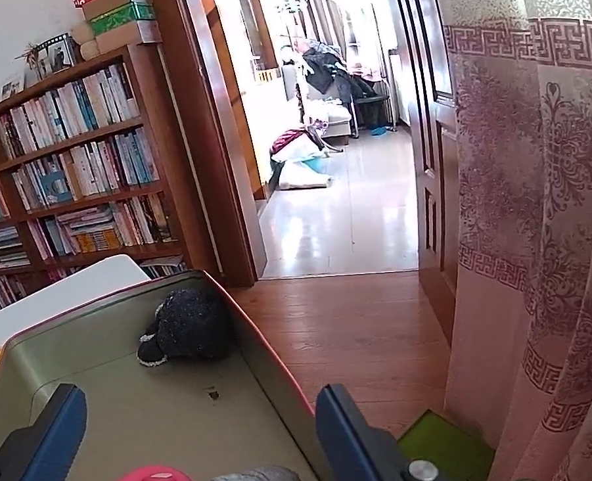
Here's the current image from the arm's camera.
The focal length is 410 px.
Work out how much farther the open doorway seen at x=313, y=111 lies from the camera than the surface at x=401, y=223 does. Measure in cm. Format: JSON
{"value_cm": 170}

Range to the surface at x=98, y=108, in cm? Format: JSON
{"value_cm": 134}

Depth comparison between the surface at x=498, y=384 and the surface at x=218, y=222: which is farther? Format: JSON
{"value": "surface at x=218, y=222"}

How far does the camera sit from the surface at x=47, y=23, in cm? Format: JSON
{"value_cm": 131}

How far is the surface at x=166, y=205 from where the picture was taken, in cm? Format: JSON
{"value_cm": 147}

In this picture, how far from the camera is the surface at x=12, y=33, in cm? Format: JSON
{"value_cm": 132}

